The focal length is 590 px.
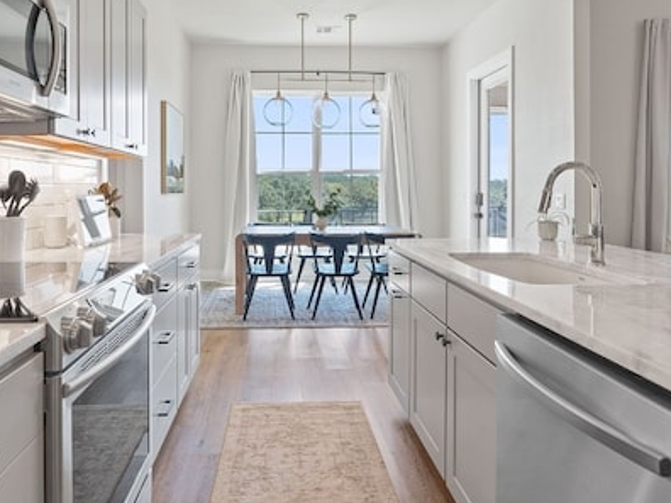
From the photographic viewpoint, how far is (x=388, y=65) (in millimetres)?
6848

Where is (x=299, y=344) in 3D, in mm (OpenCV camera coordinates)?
(-272, 673, 4355)

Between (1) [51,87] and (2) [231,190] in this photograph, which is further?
(2) [231,190]

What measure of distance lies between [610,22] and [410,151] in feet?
10.1

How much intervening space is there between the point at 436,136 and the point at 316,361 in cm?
393

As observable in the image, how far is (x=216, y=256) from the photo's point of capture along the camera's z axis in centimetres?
678

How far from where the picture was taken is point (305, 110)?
6.96m

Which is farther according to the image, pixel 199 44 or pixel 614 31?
pixel 199 44

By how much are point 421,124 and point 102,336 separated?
19.8 feet

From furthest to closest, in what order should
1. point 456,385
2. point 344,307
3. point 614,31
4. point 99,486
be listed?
point 344,307 → point 614,31 → point 456,385 → point 99,486

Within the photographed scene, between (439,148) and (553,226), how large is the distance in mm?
4386

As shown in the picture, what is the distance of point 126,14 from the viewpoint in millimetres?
2913

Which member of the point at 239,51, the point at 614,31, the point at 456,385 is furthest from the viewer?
the point at 239,51

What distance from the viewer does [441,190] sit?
7.04 m

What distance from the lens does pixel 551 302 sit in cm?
134

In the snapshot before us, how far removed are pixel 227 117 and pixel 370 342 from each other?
3.47 m

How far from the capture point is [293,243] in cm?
516

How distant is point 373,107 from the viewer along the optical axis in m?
5.84

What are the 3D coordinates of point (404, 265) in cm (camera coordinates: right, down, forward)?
(31, 6, 276)

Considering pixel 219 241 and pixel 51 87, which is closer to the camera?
pixel 51 87

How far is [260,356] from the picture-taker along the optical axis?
4.04 metres

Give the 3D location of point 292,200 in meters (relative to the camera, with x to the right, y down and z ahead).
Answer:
(-0.52, -0.61, 7.01)

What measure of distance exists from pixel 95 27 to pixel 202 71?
4.35 meters
